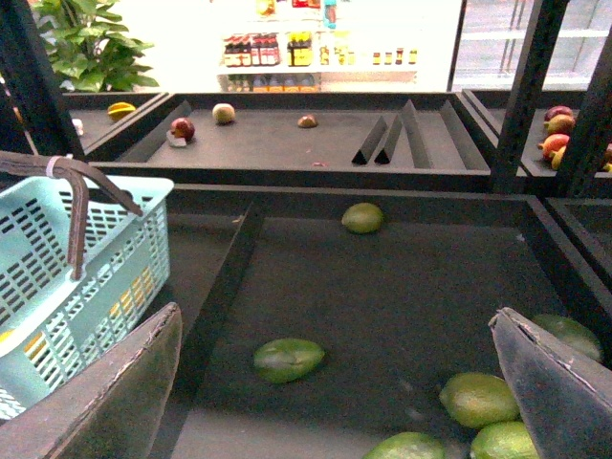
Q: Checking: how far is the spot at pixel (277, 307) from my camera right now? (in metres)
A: 0.662 metres
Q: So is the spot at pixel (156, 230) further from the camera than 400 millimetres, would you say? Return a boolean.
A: true
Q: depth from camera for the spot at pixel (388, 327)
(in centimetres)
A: 61.4 centimetres
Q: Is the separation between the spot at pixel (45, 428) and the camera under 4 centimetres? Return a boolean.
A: false
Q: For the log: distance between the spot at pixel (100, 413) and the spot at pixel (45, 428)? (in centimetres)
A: 0.8 centimetres
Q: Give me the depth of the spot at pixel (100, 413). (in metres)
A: 0.066 metres
